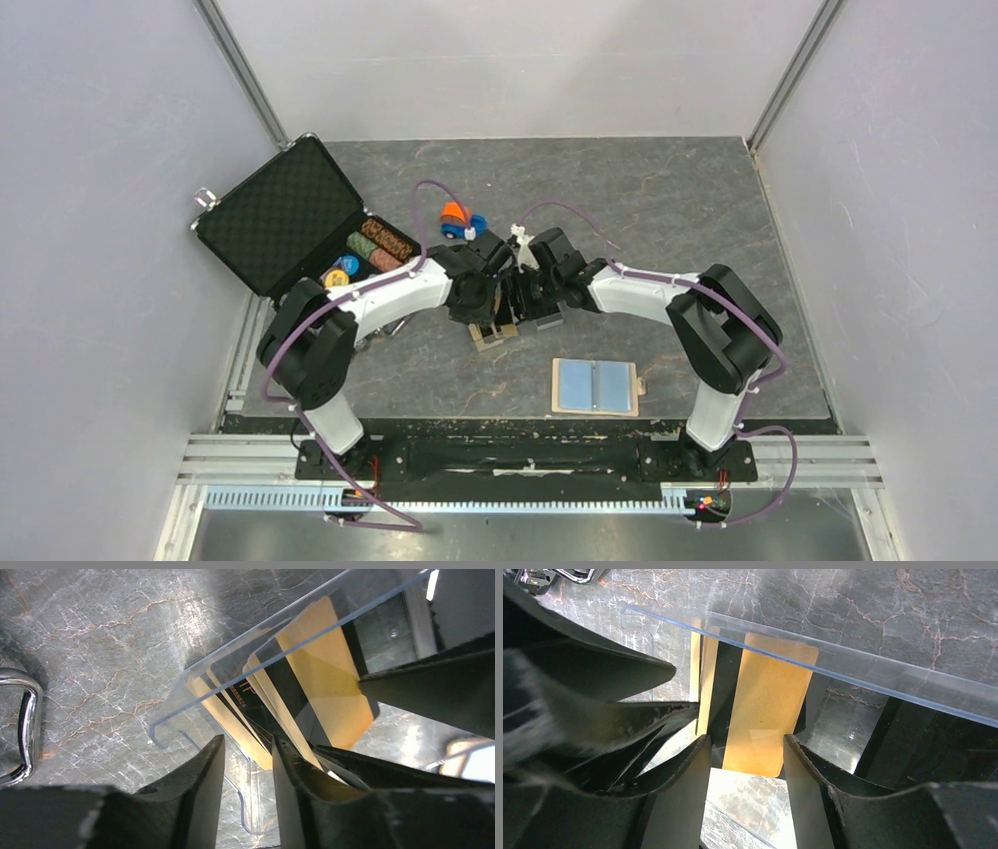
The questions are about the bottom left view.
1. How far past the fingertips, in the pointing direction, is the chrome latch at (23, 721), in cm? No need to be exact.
The chrome latch at (23, 721) is 2 centimetres ahead.
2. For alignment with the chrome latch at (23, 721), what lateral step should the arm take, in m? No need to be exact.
Looks like 0.15 metres to the left.
